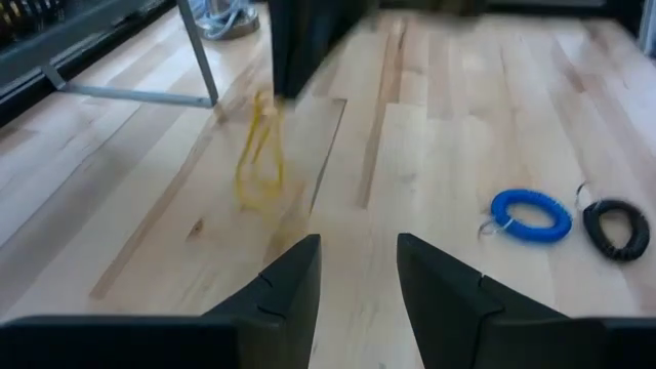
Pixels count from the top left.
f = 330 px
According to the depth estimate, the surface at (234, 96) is 38.9 cm from the camera.
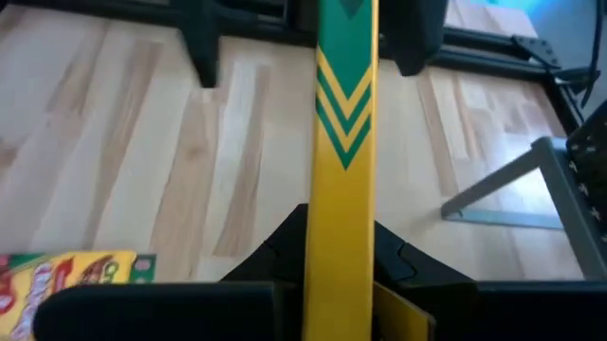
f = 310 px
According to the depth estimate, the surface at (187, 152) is 31.3 cm from the camera.
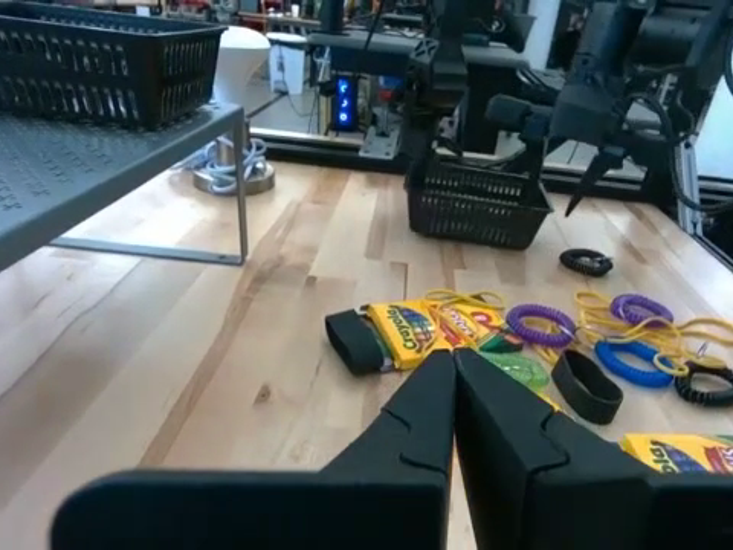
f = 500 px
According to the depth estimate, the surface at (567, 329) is 37.4 cm from the camera.
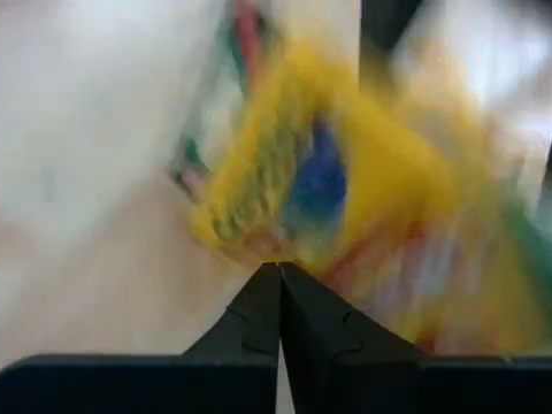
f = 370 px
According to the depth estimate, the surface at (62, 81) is 13.7 cm from the camera.
